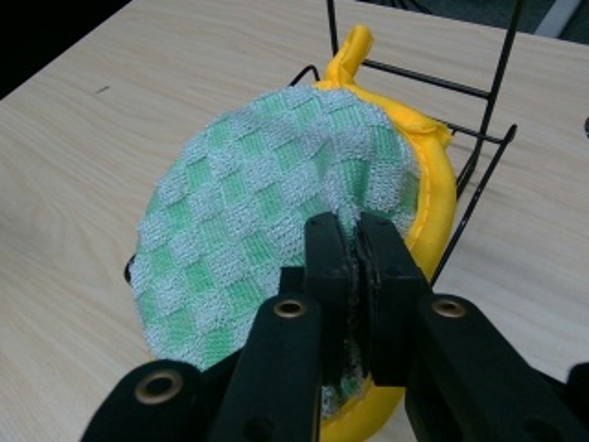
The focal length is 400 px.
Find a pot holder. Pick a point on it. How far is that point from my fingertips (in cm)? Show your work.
Where the fingertips would meet: pixel (342, 244), depth ≈ 11.2 cm
Pot holder: pixel (273, 210), depth ≈ 11.7 cm
Forward = object depth - fingertip depth = 11.7 - 11.2 = 0.5 cm
Right of the fingertips ≈ -2.0 cm
Down from the fingertips ≈ -0.9 cm
Distance = sqrt(forward^2 + right^2 + down^2) = sqrt(0.5^2 + (-2.0)^2 + (-0.9)^2) = 2.2 cm
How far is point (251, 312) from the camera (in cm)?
10.7
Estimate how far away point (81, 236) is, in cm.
30.8
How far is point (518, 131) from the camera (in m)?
0.289
